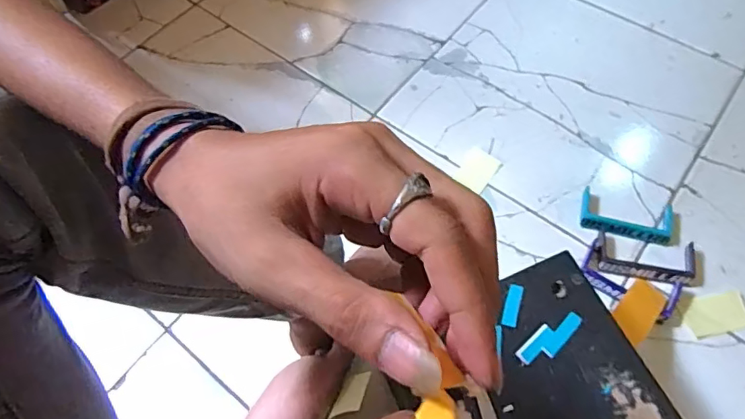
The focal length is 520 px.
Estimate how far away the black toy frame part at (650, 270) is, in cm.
64.1
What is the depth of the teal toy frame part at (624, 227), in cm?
67.5
